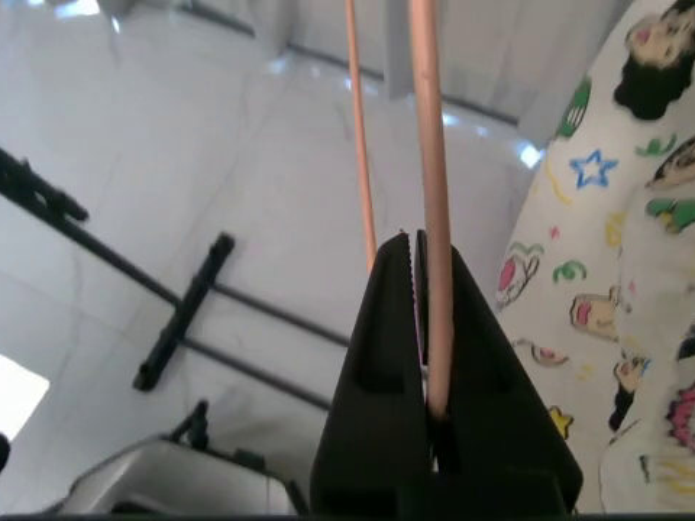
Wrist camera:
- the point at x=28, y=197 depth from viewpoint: 650 millimetres.
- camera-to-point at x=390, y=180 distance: 1262 millimetres.
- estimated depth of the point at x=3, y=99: 1444 millimetres.
